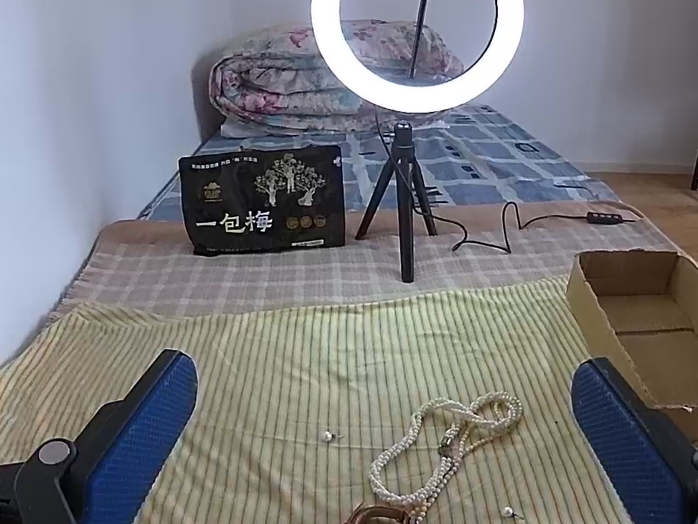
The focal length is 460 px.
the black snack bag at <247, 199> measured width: 14.2 cm
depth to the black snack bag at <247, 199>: 62.0 cm
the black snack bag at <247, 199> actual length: 23.1 cm
